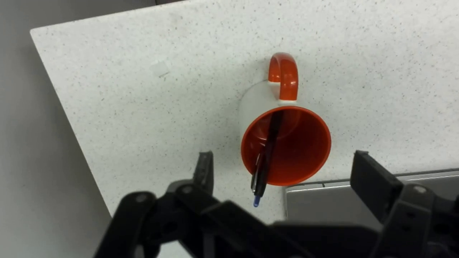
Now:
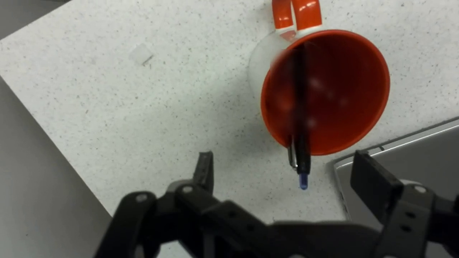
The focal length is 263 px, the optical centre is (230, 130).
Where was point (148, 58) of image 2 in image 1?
[165, 73]
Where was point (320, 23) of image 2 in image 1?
[295, 98]
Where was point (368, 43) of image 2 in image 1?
[322, 121]
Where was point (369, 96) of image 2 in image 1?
[316, 152]
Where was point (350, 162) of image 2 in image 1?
[299, 190]
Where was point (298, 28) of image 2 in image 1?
[280, 97]
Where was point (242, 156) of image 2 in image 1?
[218, 164]
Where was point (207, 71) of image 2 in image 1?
[208, 94]
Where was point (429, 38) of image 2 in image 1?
[376, 115]
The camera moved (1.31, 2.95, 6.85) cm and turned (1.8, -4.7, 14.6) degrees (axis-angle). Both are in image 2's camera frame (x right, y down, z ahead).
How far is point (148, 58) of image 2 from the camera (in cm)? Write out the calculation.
Match in image 1: (165, 73)
Lens distortion: small
Without the rotation = (165, 73) rotated by (-1.8, 4.7, -14.6) degrees = (177, 98)
Shift in y = 98 − 58 = 40 px
Pixels from centre = 98 − 130 = -32 px
Depth = (focal length × move down − pixels from centre × move ahead) ÷ shift = (263 × 2.95 − (-32) × 6.85) ÷ 40 = (775.85 − (-219.2)) ÷ 40 = 995.05 ÷ 40 = 24.9 cm
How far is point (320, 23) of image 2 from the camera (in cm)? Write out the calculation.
Match in image 1: (295, 98)
Lens distortion: small
Without the rotation = (295, 98) rotated by (-1.8, 4.7, -14.6) degrees = (308, 87)
Shift in y = 87 − 23 = 64 px
Pixels from centre = 87 − 130 = -43 px
Depth = (focal length × move down − pixels from centre × move ahead) ÷ shift = (263 × 2.95 − (-43) × 6.85) ÷ 64 = (775.85 − (-294.55)) ÷ 64 = 1070.4 ÷ 64 = 16.7 cm
